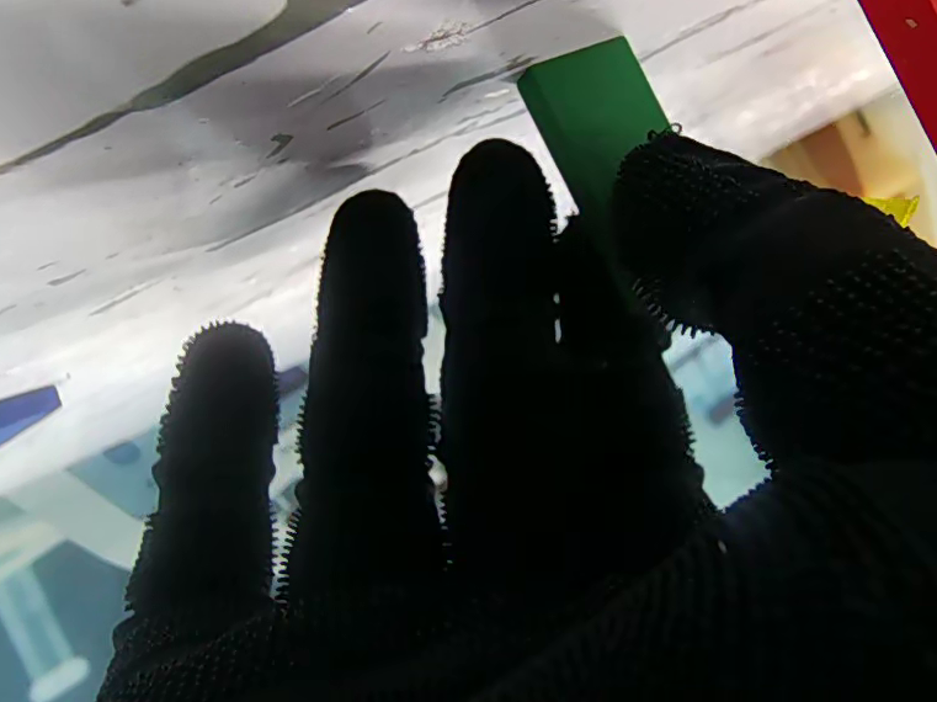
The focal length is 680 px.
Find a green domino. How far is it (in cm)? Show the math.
Pixel: (590, 97)
Edge pixels: (559, 170), (665, 117)
Apparent size = sqrt((665 - 559)^2 + (170 - 117)^2) = 119 px
Actual size ≈ 1.9 cm
Depth = focal length * actual size / apparent size = 680 * 1.9 / 119 = 10.9 cm
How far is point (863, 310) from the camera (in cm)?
6.2
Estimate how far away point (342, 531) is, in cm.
10.1
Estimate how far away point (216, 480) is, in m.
0.11
